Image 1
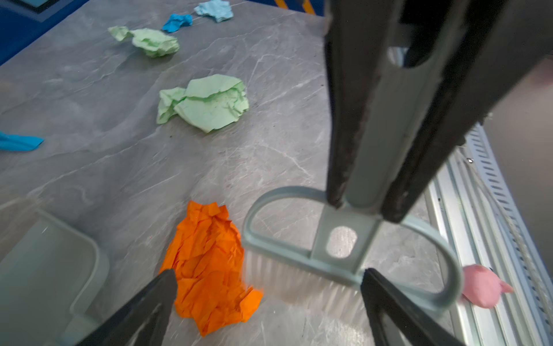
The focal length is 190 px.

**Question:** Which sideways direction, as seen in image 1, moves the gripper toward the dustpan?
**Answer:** left

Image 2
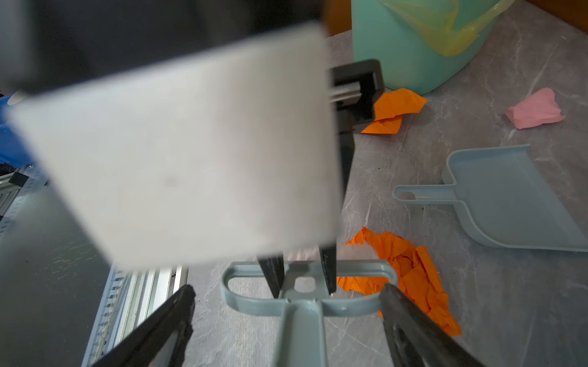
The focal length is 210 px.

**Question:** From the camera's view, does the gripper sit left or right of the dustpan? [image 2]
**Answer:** left

